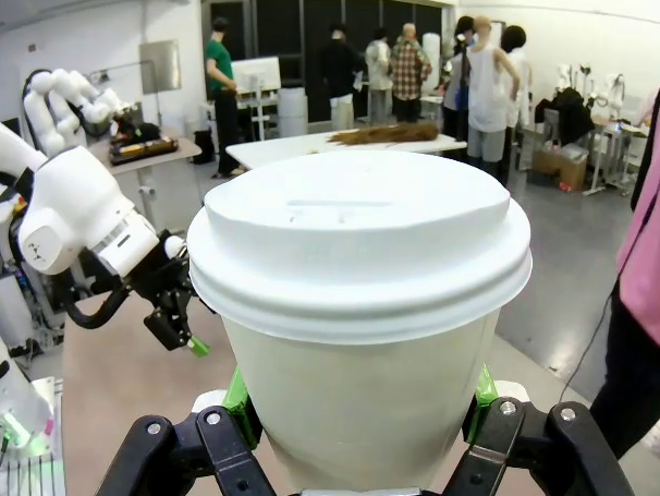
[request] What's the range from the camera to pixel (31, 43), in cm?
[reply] 408.5 cm
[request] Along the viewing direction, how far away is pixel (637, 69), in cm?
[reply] 380.8 cm
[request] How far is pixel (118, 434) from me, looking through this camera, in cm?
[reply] 50.2 cm
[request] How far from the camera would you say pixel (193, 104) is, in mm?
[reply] 5908 mm
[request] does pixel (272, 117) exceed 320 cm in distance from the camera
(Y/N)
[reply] Y
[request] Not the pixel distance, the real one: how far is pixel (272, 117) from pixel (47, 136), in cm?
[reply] 379.6 cm
